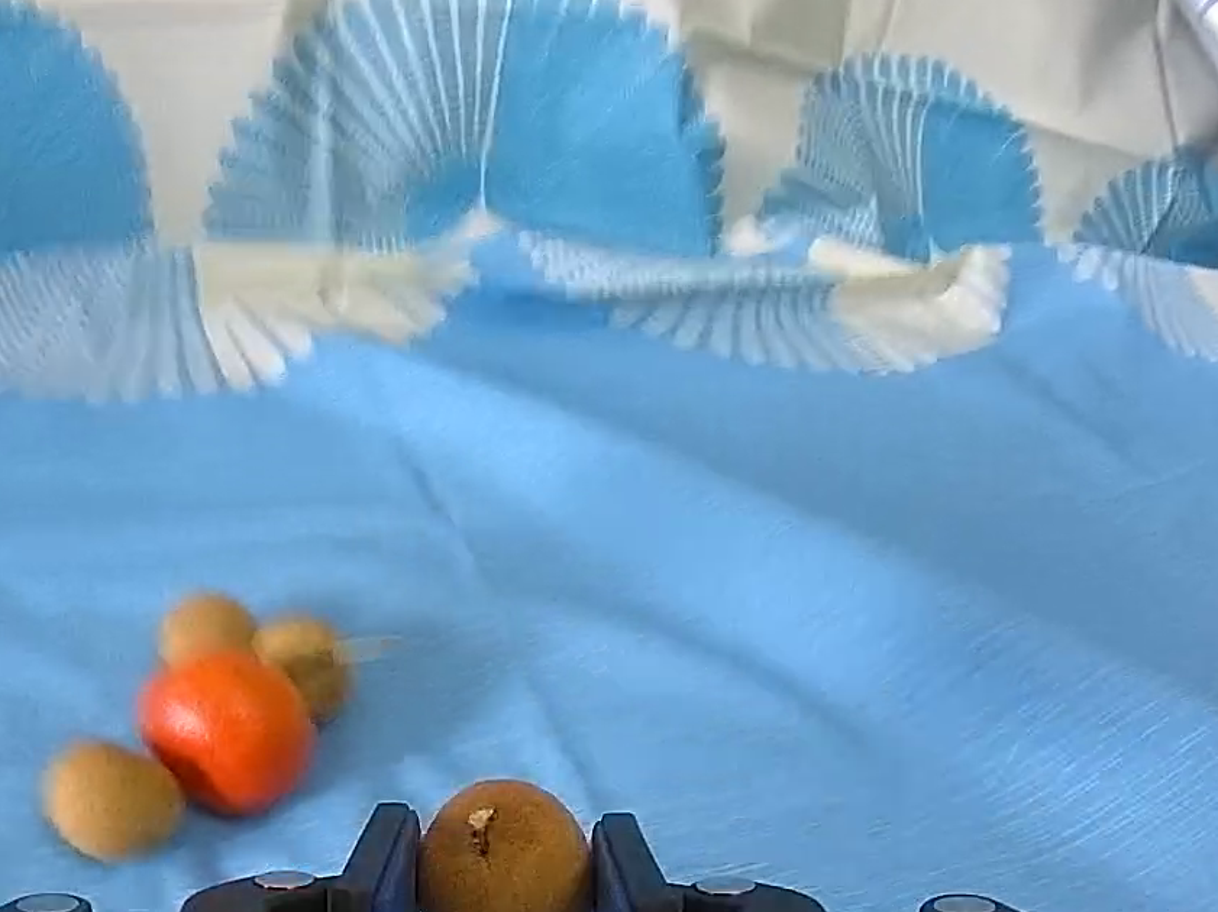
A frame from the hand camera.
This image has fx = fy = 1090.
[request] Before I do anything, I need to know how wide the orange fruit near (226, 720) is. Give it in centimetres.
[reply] Around 3.3 cm across.
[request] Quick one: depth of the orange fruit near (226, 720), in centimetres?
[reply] 22.1 cm or so.
